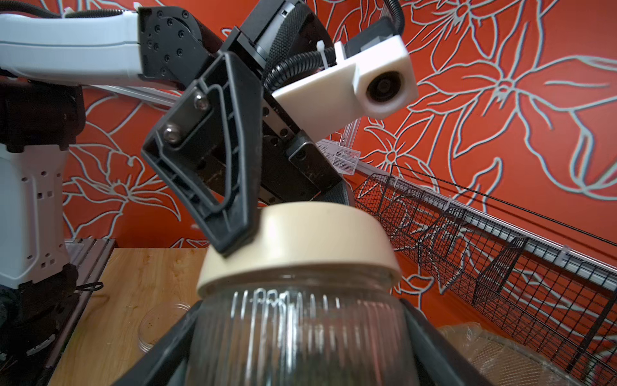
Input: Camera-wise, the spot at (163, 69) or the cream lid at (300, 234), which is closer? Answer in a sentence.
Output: Out of the spot at (163, 69) and the cream lid at (300, 234), closest to the camera is the cream lid at (300, 234).
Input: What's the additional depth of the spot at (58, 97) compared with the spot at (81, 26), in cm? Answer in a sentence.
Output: Relative to the spot at (81, 26), the spot at (58, 97) is further back by 5.3 cm.
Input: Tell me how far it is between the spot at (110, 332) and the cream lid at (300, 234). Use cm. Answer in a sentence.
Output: The estimated distance from the cream lid at (300, 234) to the spot at (110, 332) is 57.3 cm.
